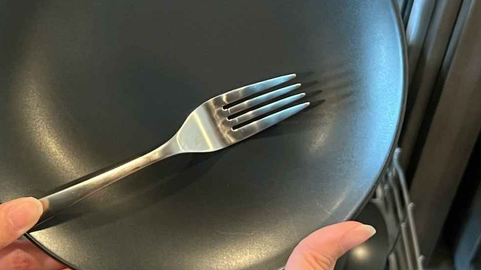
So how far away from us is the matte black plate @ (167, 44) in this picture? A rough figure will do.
About 27 inches from the camera.
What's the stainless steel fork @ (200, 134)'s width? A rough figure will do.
Around 1 inch, I'd say.
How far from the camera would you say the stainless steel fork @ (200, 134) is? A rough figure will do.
Approximately 27 inches.
